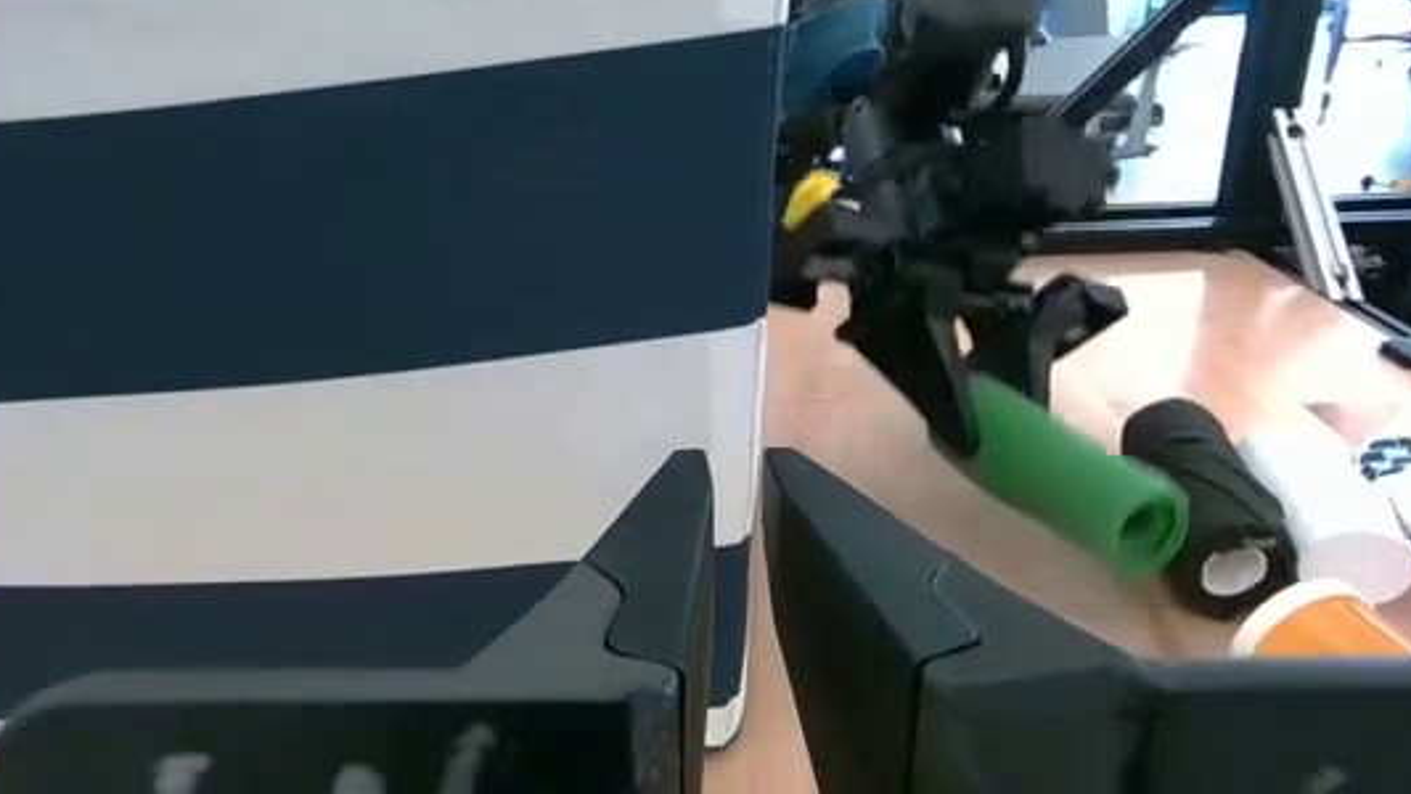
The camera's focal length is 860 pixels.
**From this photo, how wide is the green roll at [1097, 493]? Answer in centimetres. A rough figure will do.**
3cm.

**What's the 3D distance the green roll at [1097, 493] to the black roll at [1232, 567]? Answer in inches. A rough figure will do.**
2in.

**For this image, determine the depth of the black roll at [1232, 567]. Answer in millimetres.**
309mm.

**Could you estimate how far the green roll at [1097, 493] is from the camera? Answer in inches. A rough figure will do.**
12in.

